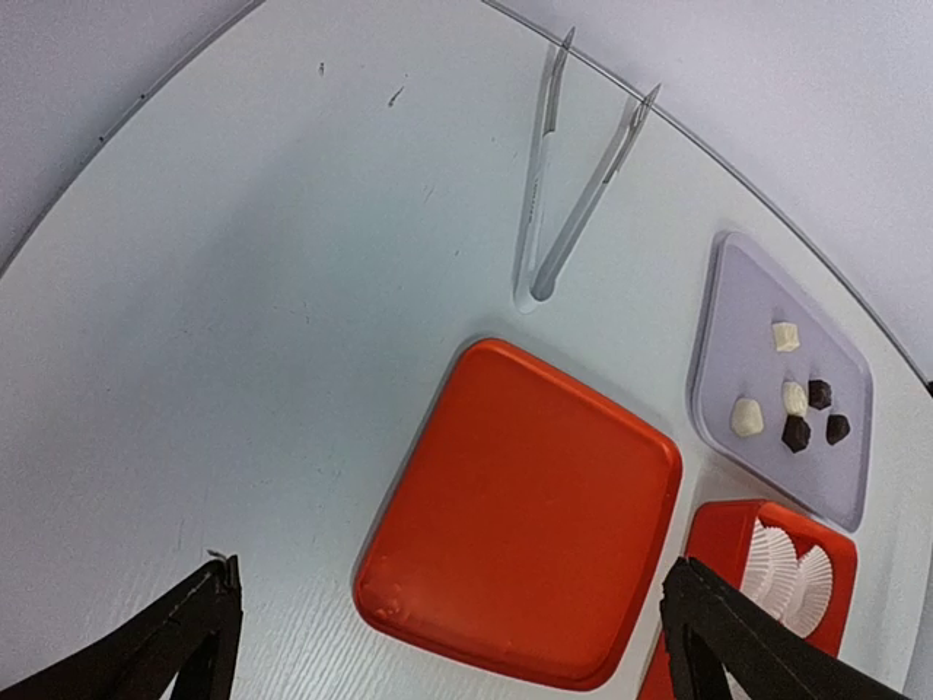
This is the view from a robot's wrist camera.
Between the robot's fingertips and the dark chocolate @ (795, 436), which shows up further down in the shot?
the robot's fingertips

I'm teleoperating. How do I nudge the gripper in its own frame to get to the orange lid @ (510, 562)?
3.5 cm right; 15.1 cm down; 13.3 cm forward

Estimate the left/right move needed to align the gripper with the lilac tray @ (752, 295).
28.9 cm right

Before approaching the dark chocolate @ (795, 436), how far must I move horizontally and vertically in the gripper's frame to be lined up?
31.4 cm right; 15.1 cm down

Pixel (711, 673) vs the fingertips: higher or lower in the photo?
lower

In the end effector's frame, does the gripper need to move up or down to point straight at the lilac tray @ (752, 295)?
down

